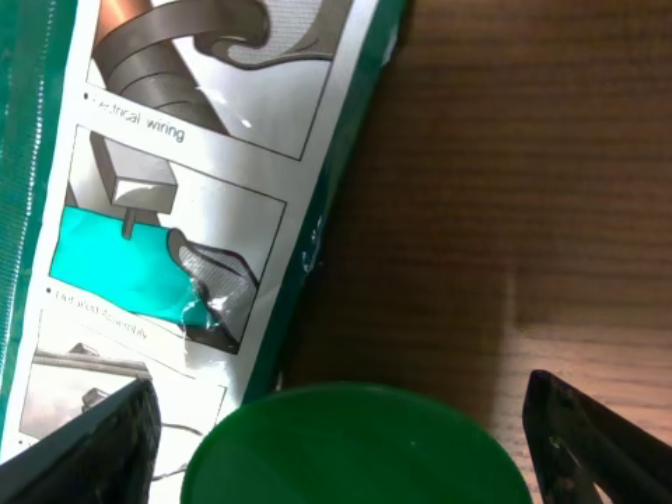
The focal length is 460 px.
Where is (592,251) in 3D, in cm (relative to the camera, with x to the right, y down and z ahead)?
(5.9, 0.0, 10.4)

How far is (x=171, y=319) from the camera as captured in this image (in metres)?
0.106

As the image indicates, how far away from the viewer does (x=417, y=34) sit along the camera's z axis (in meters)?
0.098

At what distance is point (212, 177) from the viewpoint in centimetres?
9.7

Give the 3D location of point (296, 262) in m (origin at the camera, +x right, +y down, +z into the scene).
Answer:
(-0.009, 0.002, 0.102)

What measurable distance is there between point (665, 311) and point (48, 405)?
0.512ft

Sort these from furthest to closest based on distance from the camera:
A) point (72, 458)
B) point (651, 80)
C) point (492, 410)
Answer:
point (492, 410) → point (651, 80) → point (72, 458)

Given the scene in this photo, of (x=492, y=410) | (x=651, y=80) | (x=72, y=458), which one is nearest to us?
(x=72, y=458)

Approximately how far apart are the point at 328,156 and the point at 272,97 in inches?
0.65

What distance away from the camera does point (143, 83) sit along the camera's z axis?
94 mm

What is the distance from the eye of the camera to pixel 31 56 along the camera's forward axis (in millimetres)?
98

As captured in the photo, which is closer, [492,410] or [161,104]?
[161,104]

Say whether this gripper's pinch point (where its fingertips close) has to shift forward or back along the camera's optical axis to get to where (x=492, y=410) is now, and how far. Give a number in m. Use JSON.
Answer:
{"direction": "forward", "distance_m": 0.022}

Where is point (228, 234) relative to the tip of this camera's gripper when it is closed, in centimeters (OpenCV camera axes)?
(-2.3, -3.8, 0.5)

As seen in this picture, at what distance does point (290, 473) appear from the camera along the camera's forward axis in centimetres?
8.8

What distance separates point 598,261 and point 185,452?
0.362 ft

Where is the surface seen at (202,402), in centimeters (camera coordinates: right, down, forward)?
(-3.3, 3.7, 11.1)

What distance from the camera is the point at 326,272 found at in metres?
0.114

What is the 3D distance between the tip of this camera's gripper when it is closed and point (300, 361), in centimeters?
2.8

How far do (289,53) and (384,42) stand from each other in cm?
1.9

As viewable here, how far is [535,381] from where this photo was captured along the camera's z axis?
0.088m

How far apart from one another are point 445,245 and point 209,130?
59 millimetres

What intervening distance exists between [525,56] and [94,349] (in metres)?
0.122

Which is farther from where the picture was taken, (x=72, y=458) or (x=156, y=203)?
(x=156, y=203)

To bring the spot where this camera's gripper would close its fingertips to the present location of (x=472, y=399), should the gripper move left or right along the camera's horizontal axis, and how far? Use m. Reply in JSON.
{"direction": "right", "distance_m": 0.036}

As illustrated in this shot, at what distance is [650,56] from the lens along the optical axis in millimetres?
93
